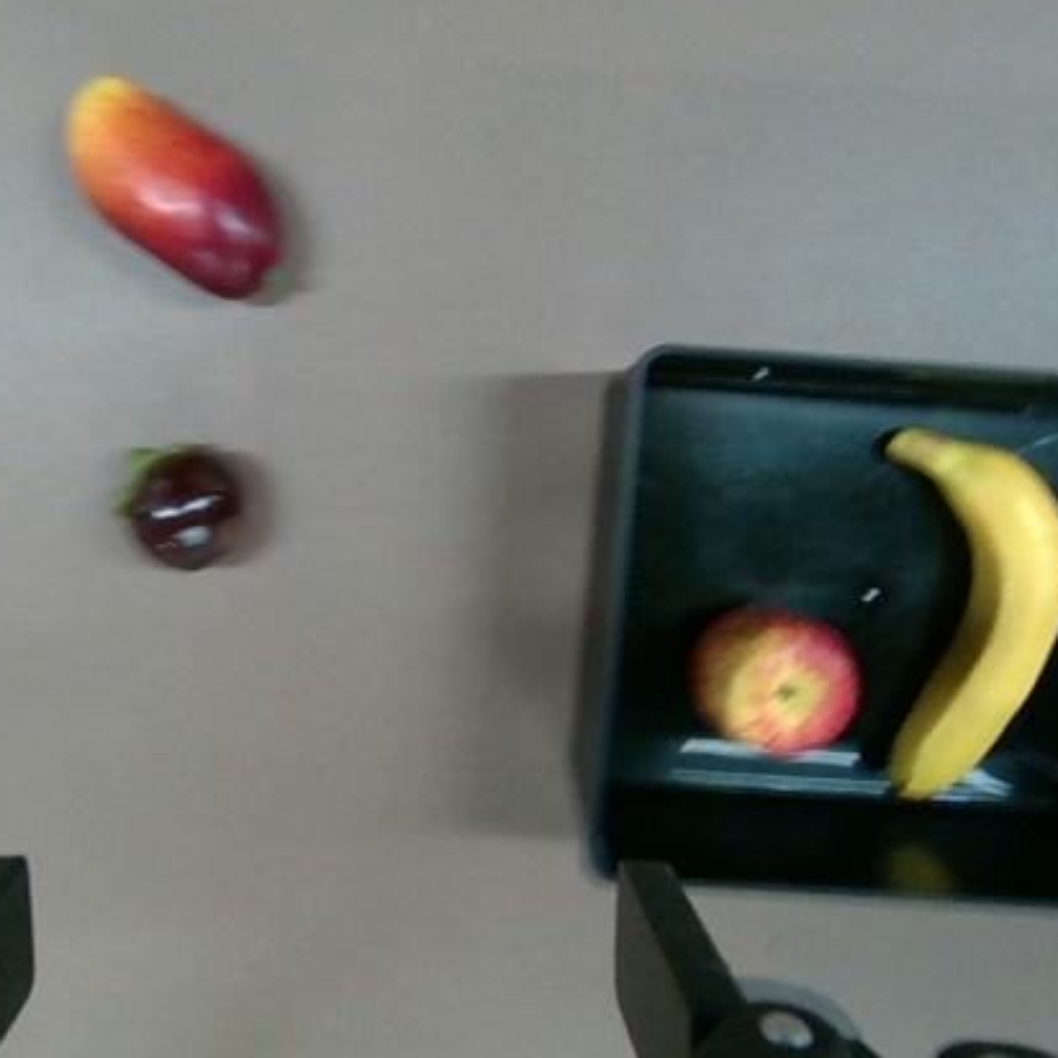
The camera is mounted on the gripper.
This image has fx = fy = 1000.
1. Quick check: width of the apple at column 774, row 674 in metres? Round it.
0.08 m
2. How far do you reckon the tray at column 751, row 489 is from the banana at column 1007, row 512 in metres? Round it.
0.12 m
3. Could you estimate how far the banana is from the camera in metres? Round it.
0.48 m
